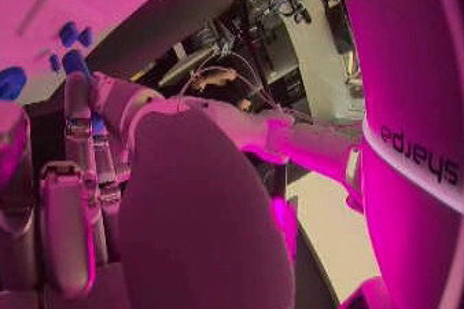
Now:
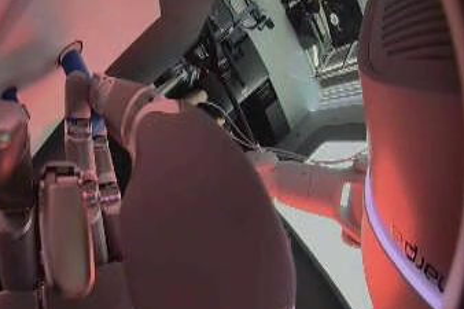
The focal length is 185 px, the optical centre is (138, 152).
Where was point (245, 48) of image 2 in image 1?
[278, 34]
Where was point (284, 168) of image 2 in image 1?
[299, 128]
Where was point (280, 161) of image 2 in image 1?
[296, 122]
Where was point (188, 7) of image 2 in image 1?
out of view
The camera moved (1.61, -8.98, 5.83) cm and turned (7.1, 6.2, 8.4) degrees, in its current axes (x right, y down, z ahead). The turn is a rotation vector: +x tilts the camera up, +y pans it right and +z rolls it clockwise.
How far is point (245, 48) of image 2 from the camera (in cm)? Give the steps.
Same point in image 1: (278, 34)
Lens distortion: too large to triangulate
Depth ≈ 124.0 cm
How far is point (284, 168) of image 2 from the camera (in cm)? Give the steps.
Same point in image 1: (299, 128)
Lens distortion: too large to triangulate
Depth ≈ 36.1 cm
